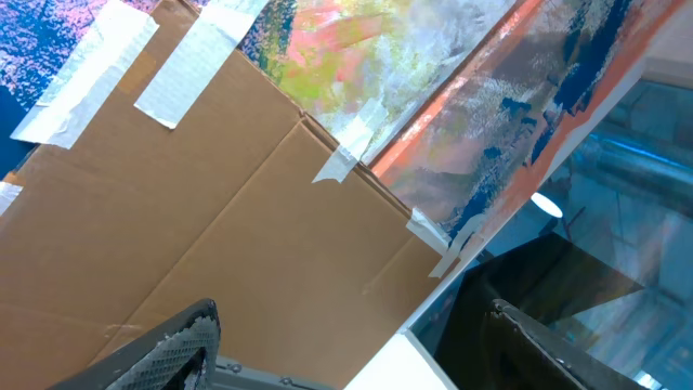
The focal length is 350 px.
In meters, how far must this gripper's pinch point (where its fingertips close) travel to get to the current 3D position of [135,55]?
0.394

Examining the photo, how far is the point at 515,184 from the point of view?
0.841 meters

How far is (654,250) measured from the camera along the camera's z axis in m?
2.638

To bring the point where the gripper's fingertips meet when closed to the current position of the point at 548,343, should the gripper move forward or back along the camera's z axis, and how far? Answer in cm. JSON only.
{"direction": "back", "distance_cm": 2.6}

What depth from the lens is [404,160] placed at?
2.080 feet

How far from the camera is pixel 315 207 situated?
581 millimetres

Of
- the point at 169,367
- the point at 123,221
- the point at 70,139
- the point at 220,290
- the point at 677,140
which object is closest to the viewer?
the point at 169,367

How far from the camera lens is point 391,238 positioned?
28.05 inches

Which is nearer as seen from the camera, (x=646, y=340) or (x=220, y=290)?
(x=220, y=290)

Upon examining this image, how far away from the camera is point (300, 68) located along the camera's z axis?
0.465 m

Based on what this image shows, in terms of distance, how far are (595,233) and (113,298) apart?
12.383 feet

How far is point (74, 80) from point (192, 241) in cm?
24.0

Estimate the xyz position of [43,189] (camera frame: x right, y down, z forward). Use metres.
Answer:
(-0.334, -0.007, 0.381)

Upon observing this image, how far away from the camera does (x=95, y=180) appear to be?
0.402 metres

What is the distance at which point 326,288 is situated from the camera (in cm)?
68.9

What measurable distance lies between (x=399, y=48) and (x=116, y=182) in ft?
1.374

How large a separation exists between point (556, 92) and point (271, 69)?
626mm

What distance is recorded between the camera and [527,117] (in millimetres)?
743

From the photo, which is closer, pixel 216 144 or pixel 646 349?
pixel 216 144

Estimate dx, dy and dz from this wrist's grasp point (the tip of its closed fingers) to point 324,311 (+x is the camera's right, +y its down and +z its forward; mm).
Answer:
(-50, 204, 625)

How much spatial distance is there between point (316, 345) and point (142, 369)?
0.762m

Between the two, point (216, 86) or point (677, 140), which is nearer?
point (216, 86)

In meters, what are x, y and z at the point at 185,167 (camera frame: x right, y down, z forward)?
(-0.208, -0.035, 0.446)

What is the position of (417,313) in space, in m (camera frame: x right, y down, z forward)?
(0.177, 0.306, 0.908)

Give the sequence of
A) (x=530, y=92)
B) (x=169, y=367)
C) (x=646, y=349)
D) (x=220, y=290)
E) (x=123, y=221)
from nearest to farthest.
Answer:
(x=169, y=367) < (x=123, y=221) < (x=220, y=290) < (x=530, y=92) < (x=646, y=349)

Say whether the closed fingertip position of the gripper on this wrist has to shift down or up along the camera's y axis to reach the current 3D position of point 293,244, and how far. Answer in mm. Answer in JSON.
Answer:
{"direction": "down", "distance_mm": 49}

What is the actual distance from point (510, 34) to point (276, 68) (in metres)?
0.427
